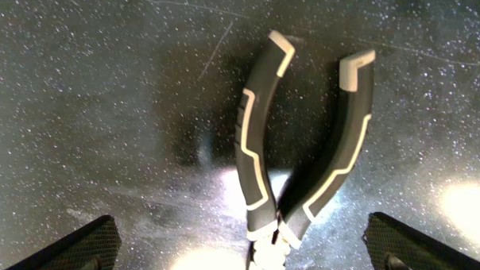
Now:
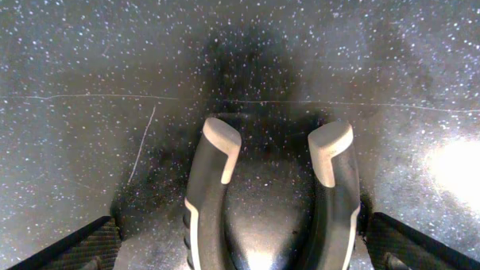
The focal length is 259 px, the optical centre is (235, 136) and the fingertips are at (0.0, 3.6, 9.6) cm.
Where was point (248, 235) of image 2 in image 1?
[279, 139]
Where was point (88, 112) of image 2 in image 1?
[183, 17]
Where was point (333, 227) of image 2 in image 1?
[349, 126]
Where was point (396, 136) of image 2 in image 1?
[405, 74]
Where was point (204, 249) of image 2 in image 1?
[252, 129]
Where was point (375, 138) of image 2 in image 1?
[389, 73]
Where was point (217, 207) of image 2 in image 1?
[269, 95]
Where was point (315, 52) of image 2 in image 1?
out of view
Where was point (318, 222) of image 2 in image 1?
[337, 126]
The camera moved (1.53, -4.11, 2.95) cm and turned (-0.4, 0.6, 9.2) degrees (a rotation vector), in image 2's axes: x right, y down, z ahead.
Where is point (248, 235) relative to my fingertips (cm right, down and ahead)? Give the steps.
In image 1: (279, 139)
Lens distortion: small
Without the rotation = (279, 139) rotated by (0.4, -0.6, -9.2) degrees = (276, 130)
Disparity in y = 130 - 235 = -105 px
Pixels from centre = 130 - 136 = -6 px
Depth = (focal length × move down - pixels from centre × move ahead) / disparity = (259 × (-4.11) - (-6) × 2.95) / (-105) = (-1064.49 - (-17.7)) / (-105) = -1046.79 / (-105) = 10.0 cm
Right of the camera = (x - centre x) × depth / focal length = (248 - 235) × 10.0 / 259 = 0.5 cm
Down from the camera = (y - centre y) × depth / focal length = (235 - 136) × 10.0 / 259 = 3.8 cm
From the fingertips = (right, down, depth) - fingertips = (0.5, 3.8, 10.0) - (0.0, 3.6, 9.6) = (0.5, 0.2, 0.4) cm
Between the fingers? yes
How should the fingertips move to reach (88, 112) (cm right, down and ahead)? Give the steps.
In image 1: (183, 17)
Lens distortion: small
Without the rotation = (183, 17) rotated by (0.4, -0.6, -9.2) degrees = (161, 25)
Disparity in y = 25 - 112 = -87 px
Pixels from centre = 25 - 136 = -111 px
Depth = (focal length × move down - pixels from centre × move ahead) / disparity = (259 × (-4.11) - (-111) × 2.95) / (-87) = (-1064.49 - (-327.45)) / (-87) = -737.04 / (-87) = 8.5 cm
Right of the camera = (x - centre x) × depth / focal length = (88 - 235) × 8.5 / 259 = -4.8 cm
Down from the camera = (y - centre y) × depth / focal length = (112 - 136) × 8.5 / 259 = -0.8 cm
From the fingertips = (right, down, depth) - fingertips = (-4.8, -0.8, 8.5) - (0.0, 3.6, 9.6) = (-4.8, -4.4, -1.1) cm
Between the fingers? no
